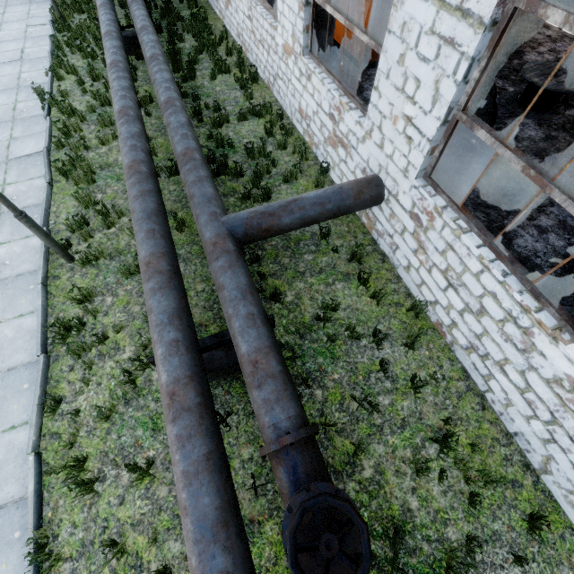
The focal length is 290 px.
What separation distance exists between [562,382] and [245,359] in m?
3.74

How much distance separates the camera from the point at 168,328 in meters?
3.79

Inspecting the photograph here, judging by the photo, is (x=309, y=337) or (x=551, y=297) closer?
(x=551, y=297)

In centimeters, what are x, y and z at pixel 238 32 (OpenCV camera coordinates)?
(-180, -934, 1055)

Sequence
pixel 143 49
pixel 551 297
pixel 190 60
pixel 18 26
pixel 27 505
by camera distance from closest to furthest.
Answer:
1. pixel 551 297
2. pixel 27 505
3. pixel 143 49
4. pixel 190 60
5. pixel 18 26

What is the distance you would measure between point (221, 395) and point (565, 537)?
4.98 m

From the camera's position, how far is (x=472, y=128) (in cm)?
352

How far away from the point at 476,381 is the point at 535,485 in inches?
57.1

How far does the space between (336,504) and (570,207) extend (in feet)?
11.6

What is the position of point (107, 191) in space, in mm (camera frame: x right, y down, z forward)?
(-4344, -2308, 6934)

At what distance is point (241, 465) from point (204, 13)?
16.1 meters

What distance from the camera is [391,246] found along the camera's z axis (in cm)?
568

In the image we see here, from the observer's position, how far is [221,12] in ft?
38.7

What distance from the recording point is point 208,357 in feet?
14.4

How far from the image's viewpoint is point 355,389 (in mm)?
4641

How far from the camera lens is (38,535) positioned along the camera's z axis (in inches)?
142

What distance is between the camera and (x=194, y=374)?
11.7 feet

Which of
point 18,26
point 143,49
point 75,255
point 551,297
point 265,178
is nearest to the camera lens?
point 551,297

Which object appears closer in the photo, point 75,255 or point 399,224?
point 399,224

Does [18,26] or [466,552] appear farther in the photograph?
[18,26]

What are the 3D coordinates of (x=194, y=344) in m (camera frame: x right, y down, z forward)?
(-1.24, 0.77, 3.84)

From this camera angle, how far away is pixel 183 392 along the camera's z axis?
3393 mm

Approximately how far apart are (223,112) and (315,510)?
31.8ft
